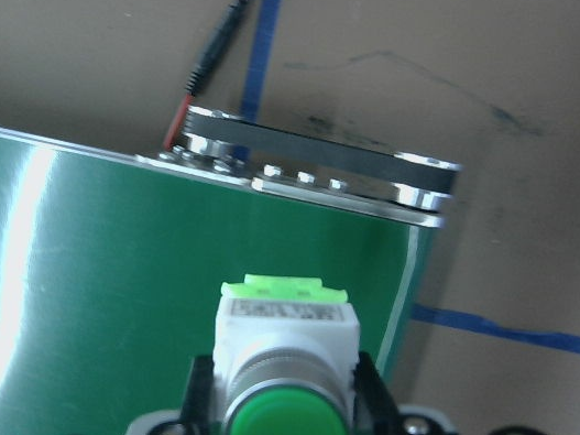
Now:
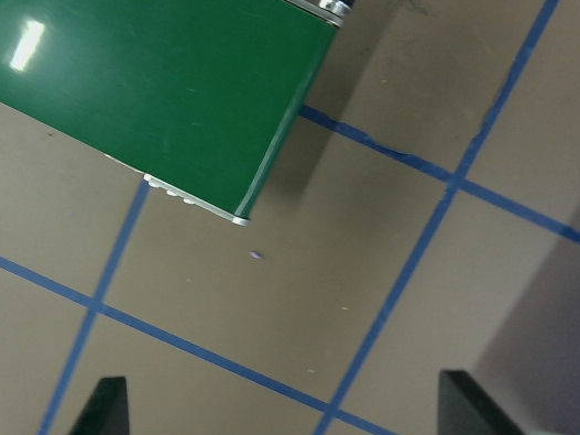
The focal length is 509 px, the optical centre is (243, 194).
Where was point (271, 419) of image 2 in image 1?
out of view
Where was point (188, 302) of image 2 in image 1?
out of view
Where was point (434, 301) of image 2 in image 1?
out of view
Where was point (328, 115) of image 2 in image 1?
[423, 304]
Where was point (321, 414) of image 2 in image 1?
out of view
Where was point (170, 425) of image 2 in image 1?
out of view
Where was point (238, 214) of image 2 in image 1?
out of view
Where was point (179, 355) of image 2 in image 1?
out of view
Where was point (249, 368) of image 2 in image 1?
out of view
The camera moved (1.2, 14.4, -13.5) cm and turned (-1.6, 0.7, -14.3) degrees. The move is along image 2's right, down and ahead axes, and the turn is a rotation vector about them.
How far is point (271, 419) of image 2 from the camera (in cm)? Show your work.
Same point in image 1: out of view, so can't triangulate
Estimated depth: about 48.2 cm
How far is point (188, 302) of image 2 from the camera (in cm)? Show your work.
Same point in image 1: out of view, so can't triangulate
Estimated depth: about 46.5 cm
